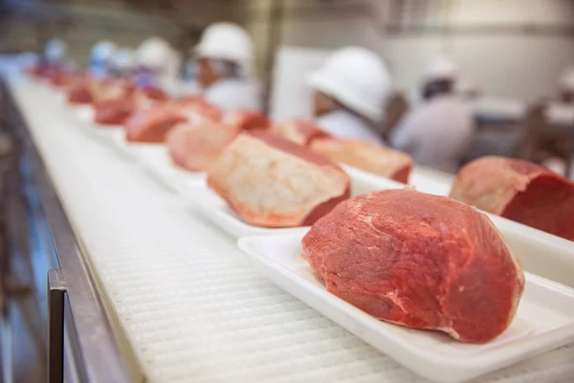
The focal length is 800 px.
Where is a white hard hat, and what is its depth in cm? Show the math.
Position in the image: (355, 80)
Opposite edges: (323, 64), (386, 98)
Size in the image = sqrt((386 - 323)^2 + (98 - 64)^2) = 72 px
Physical size: about 22.3 cm
Distance = focal length * physical size / size in the image = 800 * 22.3 / 72 = 247.8 cm
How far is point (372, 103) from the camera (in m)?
2.563
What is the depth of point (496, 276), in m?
0.999
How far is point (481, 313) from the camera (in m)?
0.992
